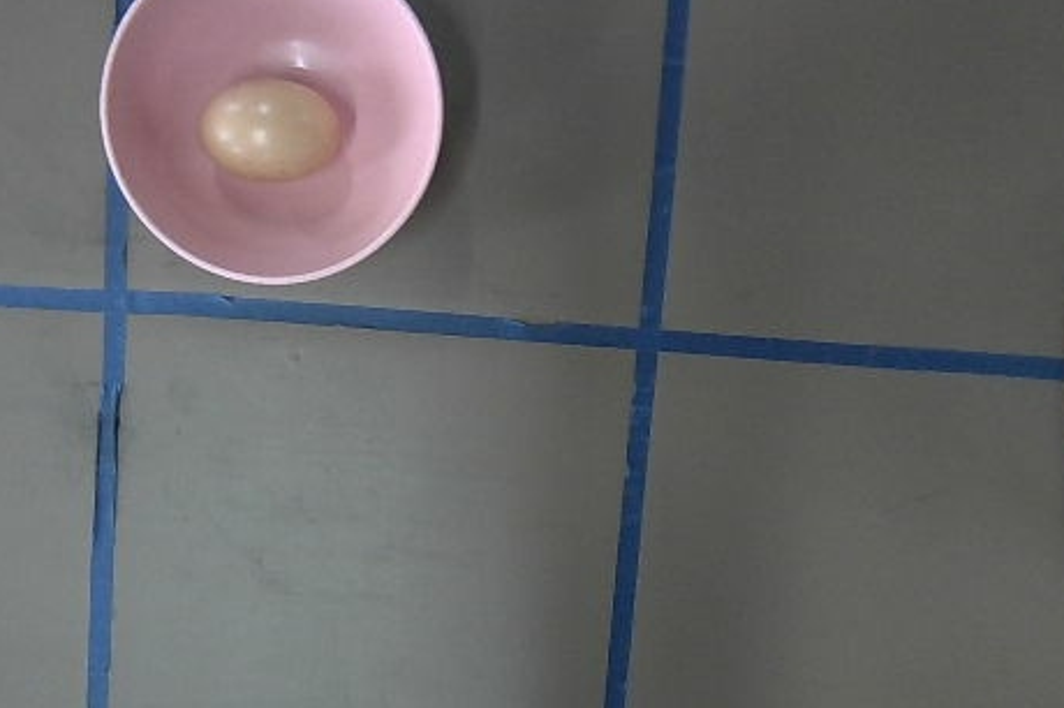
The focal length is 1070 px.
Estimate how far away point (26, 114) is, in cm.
47.8
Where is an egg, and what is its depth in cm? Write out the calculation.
Pixel: (271, 128)
Edges: (202, 130), (341, 130)
Size in pixels = 341 - 202 = 139 px
True size ~ 5.7 cm
Depth = focal length * true size / size in pixels = 1070 * 5.7 / 139 = 43.9 cm
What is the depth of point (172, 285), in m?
0.483
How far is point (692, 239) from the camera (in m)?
0.474
